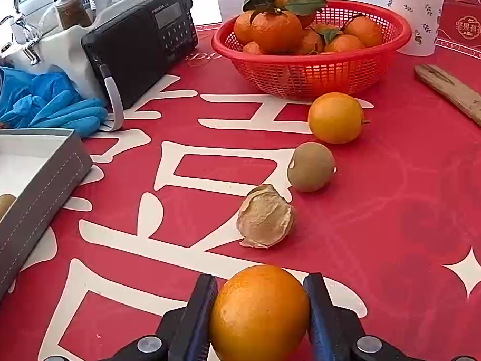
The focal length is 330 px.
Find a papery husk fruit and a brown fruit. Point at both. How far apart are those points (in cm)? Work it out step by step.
Papery husk fruit: at (265, 217), depth ≈ 15.1 cm
Brown fruit: at (311, 167), depth ≈ 17.1 cm
Offset across the image ≈ 3.5 cm
Depth offset = 17.1 − 15.1 = 2.0 cm
Distance = √(offset across the image² + depth offset²) = √(3.5² + 2.0²) = 4.0 cm
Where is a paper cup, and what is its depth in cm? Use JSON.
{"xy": [413, 12], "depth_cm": 25.1}
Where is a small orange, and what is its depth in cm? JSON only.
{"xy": [260, 319], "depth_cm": 9.3}
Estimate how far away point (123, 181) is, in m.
0.222
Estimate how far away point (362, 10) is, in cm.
27.6
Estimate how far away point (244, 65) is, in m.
0.230
